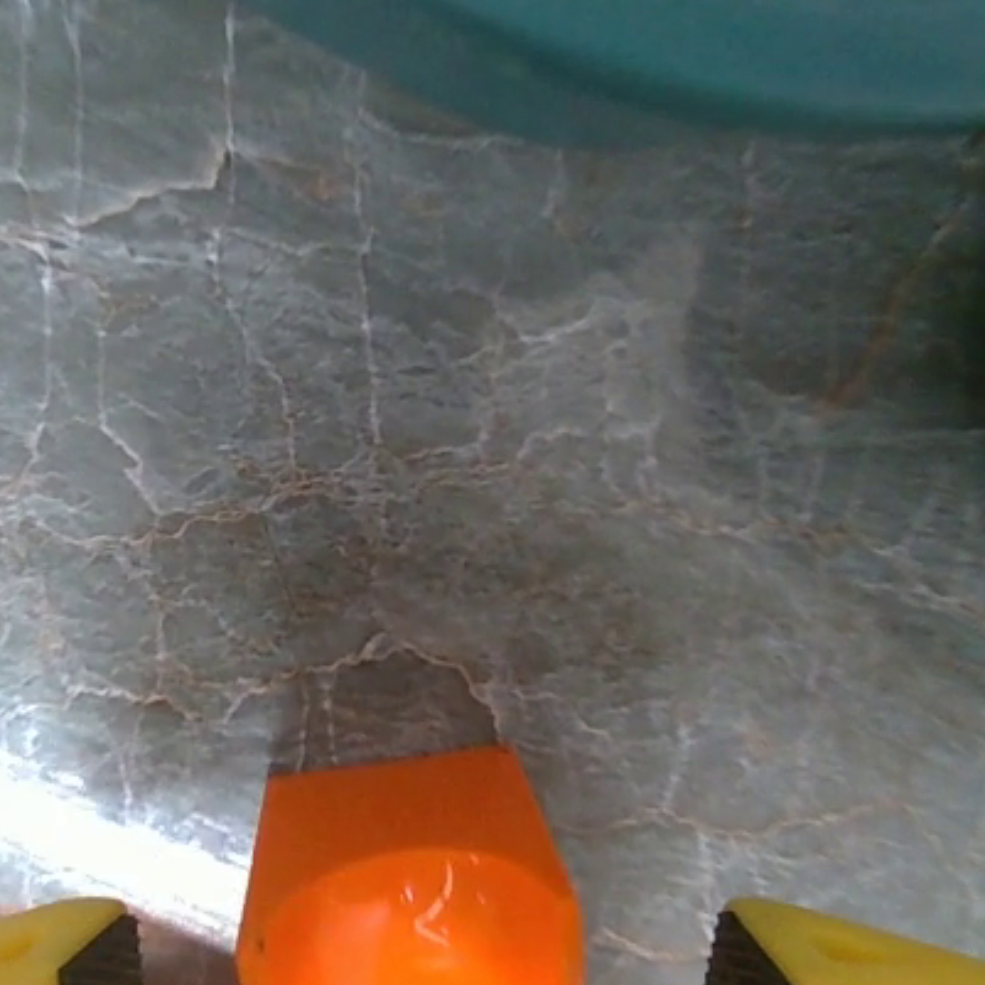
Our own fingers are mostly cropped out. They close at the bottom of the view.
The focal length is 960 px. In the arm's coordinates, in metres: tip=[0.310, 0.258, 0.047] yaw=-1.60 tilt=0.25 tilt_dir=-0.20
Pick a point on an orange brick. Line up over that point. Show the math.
Orange brick: pixel (411, 971)
Where the gripper would land: (424, 942)
Error right in the image ~ -0.001 m
Error up in the image ~ -0.002 m
Image right, in the arm's axes = (cos(yaw), sin(yaw)) = (cos(-1.60), sin(-1.60)) = (-0.029, -1.000)
Image up, in the arm's axes = (-sin(yaw), cos(yaw)) = (1.000, -0.029)
Move = error right * image right + error up * image up = -0.001 * (-0.029, -1.000) + (-0.002) * (1.000, -0.029) = (-0.002, 0.001) m
Goal = tip + move = (0.310, 0.258) + (-0.002, 0.001) = (0.308, 0.259) m
Distance to move = sqrt((-0.002)**2 + 0.001**2) = 0.002 m
Lined up already (within 0.02 m)? 0.002 < 0.02, so yes
